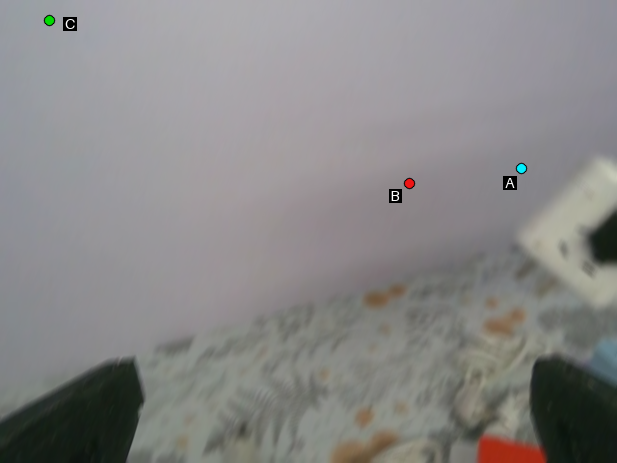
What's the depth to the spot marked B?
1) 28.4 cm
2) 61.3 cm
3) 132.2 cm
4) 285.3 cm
2)
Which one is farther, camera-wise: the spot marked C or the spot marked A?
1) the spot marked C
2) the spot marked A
2)
